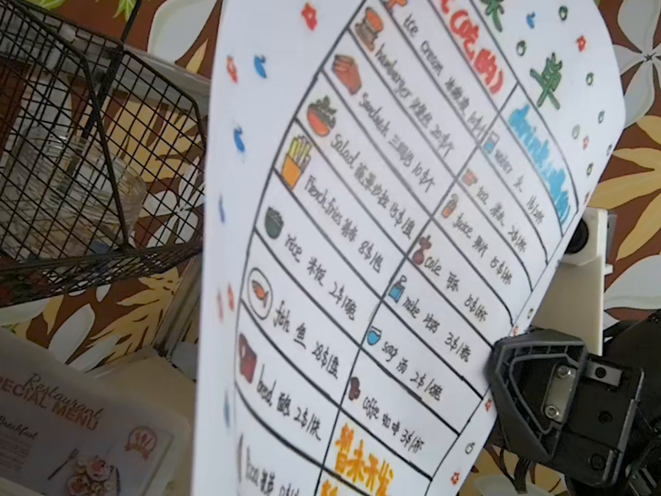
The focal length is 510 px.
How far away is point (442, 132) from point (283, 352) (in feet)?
0.279

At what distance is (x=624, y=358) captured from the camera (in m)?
0.332

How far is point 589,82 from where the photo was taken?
0.213 m

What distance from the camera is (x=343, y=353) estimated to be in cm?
14.7

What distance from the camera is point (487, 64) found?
0.172 m

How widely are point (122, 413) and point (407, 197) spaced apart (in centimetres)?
29.9

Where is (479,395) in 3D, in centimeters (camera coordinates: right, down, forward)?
(6.8, 6.3, 22.7)

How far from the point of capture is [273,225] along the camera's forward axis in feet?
0.386

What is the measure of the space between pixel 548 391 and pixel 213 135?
0.768 feet

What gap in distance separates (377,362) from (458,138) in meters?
0.074

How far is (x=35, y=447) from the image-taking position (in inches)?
14.16

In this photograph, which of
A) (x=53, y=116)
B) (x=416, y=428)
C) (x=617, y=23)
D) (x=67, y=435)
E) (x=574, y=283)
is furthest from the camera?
(x=617, y=23)

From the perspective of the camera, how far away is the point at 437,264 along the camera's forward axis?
18.0 cm

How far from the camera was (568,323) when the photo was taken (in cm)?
29.4

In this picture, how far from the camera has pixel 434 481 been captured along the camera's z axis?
0.663ft

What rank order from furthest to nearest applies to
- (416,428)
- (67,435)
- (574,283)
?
1. (67,435)
2. (574,283)
3. (416,428)

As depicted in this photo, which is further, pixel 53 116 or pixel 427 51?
pixel 53 116

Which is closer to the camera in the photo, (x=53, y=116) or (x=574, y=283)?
(x=574, y=283)

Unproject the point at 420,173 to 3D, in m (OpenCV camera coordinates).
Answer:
(0.028, -0.021, 0.162)

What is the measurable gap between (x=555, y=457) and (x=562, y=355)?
2.01 inches

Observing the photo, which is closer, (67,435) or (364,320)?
(364,320)

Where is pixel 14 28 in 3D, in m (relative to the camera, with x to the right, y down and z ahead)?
(-0.198, -0.127, 0.342)

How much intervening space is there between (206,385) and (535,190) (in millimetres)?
173
